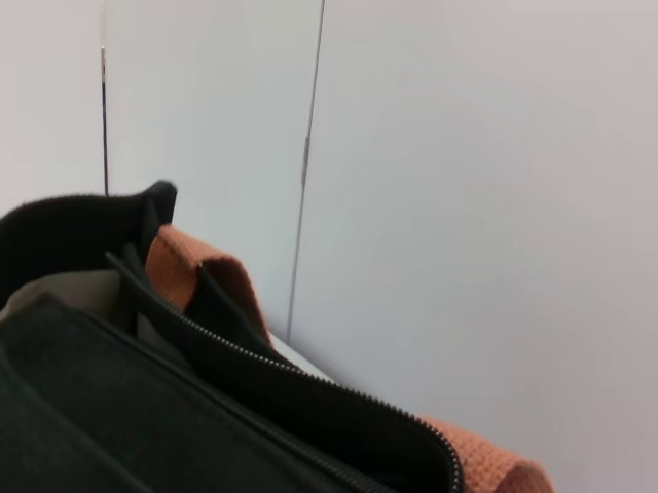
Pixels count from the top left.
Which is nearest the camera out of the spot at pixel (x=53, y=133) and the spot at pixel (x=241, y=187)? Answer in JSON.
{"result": "spot at pixel (x=241, y=187)"}
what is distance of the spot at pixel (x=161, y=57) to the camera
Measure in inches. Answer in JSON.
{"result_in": 28.1}
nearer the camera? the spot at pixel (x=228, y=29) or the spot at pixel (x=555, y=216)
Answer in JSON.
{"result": "spot at pixel (x=555, y=216)"}
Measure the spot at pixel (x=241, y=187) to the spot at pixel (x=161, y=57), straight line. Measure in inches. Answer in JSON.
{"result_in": 7.6}
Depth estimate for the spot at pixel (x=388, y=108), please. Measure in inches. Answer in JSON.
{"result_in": 19.4}
